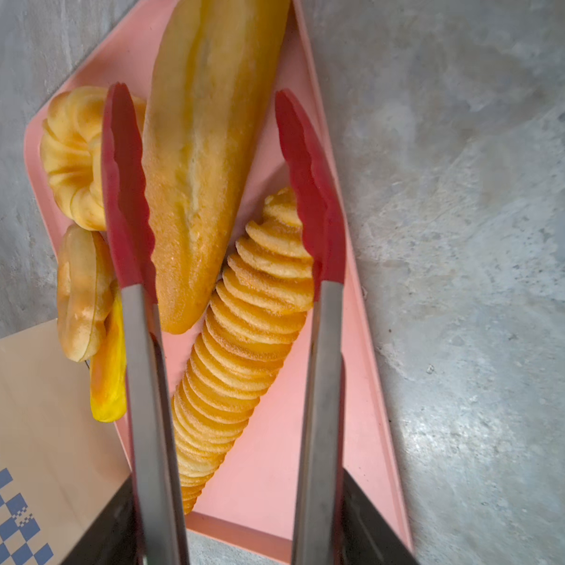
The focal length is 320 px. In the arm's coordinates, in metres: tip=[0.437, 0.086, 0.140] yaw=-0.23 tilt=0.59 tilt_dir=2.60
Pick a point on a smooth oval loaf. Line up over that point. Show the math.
Smooth oval loaf: at (202, 161)
Where the gripper would land: (241, 481)
Offset right in the image: about -0.064 m
Offset up in the image: about 0.092 m
Image right, in the arm's axes = (cos(yaw), sin(yaw)) = (cos(-0.23), sin(-0.23)) = (0.974, -0.228)
Image up, in the arm's axes = (-sin(yaw), cos(yaw)) = (0.228, 0.974)
Move = offset right * image right + offset up * image up = -0.064 * (0.974, -0.228) + 0.092 * (0.228, 0.974) = (-0.041, 0.104) m
Goal = tip + move = (0.437, 0.086) + (-0.041, 0.104) = (0.396, 0.190) m
Distance to move = sqrt((-0.041)^2 + 0.104^2) = 0.112 m
Lined up before the move (within 0.02 m)? 0.112 >= 0.02, so no
